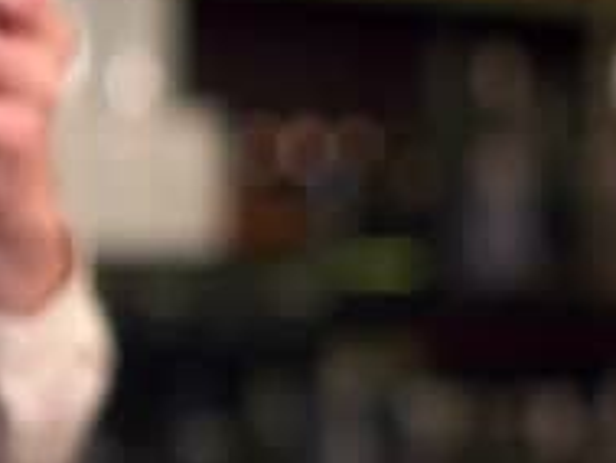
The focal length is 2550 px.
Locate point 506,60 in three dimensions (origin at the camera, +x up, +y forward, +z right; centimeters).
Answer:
(25, 370, 28)

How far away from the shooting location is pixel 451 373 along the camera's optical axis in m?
3.73

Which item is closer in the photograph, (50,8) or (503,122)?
(50,8)

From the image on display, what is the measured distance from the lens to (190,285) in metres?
2.73

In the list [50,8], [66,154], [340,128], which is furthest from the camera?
[340,128]

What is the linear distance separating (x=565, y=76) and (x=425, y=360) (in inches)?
20.8

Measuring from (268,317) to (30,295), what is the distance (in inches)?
58.3

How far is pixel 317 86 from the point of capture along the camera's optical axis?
143 inches

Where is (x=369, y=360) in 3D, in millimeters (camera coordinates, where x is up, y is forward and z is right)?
(-168, 3368, 80)

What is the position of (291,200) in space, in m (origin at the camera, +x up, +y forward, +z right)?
(0.04, 3.21, -0.02)

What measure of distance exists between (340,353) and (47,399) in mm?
1923

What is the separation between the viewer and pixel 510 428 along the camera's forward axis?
3417 mm

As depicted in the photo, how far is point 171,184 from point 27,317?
1.44m

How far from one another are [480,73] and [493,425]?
523 mm

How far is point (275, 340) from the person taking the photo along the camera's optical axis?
2.86 meters

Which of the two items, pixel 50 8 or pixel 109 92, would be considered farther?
pixel 109 92

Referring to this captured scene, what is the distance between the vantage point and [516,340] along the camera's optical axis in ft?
12.7

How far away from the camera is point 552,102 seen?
3638 mm

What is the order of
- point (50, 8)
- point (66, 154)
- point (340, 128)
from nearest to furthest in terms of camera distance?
point (50, 8) < point (66, 154) < point (340, 128)

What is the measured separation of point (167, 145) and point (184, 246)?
0.13 m

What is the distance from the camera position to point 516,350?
386cm

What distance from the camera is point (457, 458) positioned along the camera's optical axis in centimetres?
333
